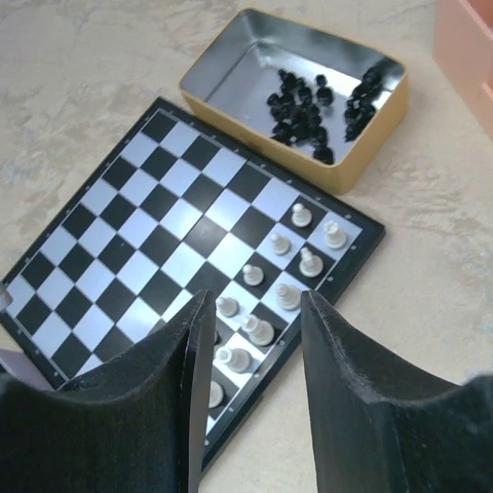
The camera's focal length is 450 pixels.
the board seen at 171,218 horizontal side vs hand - left
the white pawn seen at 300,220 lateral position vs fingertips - right 3.4 centimeters
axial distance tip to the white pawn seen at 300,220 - 17.3 centimeters
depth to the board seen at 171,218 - 41.8 centimeters
